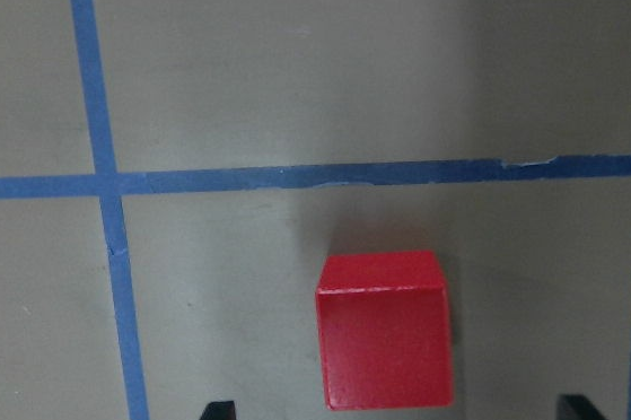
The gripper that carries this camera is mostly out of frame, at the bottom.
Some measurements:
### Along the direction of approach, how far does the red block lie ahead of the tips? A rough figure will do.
around 3 cm

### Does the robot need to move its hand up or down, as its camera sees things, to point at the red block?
up

